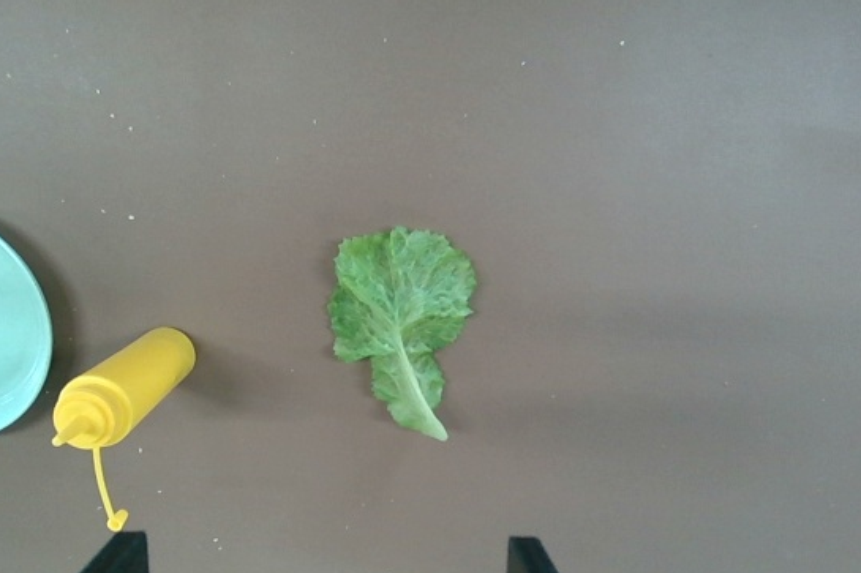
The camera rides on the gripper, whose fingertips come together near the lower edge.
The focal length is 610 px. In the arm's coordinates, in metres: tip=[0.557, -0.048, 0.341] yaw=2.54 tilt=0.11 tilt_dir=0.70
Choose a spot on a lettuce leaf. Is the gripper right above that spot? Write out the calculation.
Lettuce leaf: at (402, 318)
Spot straight below the gripper: (368, 311)
Gap right in the picture ≈ 0.027 m
Gap up in the picture ≈ -0.004 m
Picture right, in the arm's axes = (cos(yaw), sin(yaw)) = (cos(2.54), sin(2.54)) = (-0.824, 0.566)
Picture up, in the arm's axes = (-sin(yaw), cos(yaw)) = (-0.566, -0.824)
Move = gap right · picture right + gap up · picture up = 0.027 · (-0.824, 0.566) + (-0.004) · (-0.566, -0.824) = (-0.020, 0.019) m
Goal = tip + move = (0.557, -0.048) + (-0.020, 0.019) = (0.537, -0.029) m
Distance to move = √((-0.020)² + 0.019²) = 0.028 m
Lined up (within 0.02 m)? 0.028 ≥ 0.02, so no
